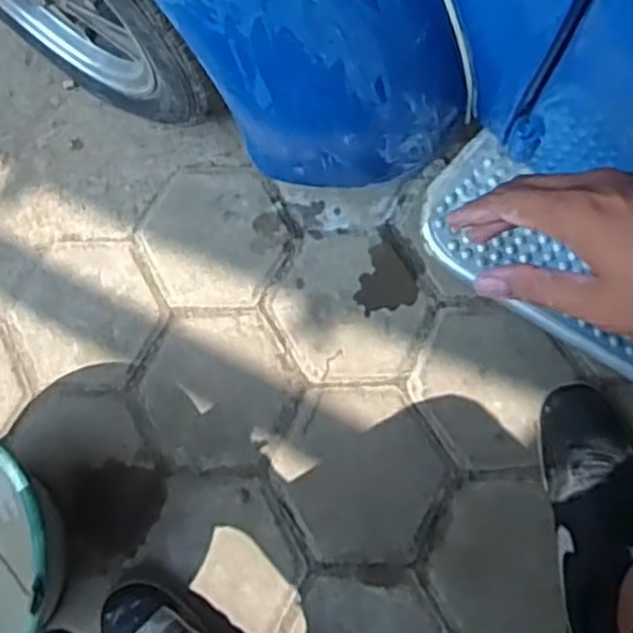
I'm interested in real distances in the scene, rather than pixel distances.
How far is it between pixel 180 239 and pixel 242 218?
92 millimetres

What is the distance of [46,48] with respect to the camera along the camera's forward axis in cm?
104.1

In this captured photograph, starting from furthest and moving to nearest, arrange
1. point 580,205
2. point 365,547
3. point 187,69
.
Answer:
point 365,547 > point 187,69 > point 580,205

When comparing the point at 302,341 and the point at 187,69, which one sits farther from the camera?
the point at 302,341

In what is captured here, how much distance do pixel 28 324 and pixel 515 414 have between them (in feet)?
2.11

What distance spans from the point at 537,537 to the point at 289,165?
0.52 meters

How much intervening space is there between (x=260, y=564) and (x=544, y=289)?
24.24 inches

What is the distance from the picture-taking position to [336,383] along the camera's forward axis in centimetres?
97.9

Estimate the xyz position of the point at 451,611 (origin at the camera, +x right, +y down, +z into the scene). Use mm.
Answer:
(147, 320, 933)

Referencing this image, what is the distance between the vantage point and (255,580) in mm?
937

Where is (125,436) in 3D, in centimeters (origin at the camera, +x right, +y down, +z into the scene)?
(-24.6, 14.5, 96.7)

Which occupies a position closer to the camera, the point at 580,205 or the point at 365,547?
the point at 580,205

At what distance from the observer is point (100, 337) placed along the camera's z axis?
0.99 m

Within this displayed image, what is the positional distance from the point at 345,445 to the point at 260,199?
0.34 meters

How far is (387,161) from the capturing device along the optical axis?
2.630 feet

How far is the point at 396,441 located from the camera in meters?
0.97

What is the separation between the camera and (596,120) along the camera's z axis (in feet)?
2.10

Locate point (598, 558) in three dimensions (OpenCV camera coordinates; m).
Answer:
(0.281, 0.232, 0.836)

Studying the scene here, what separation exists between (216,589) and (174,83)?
1.934 ft

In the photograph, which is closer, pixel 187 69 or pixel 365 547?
pixel 187 69

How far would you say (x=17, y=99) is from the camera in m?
1.10

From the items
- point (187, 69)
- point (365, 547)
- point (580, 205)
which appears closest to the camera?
point (580, 205)

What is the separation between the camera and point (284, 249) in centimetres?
100.8
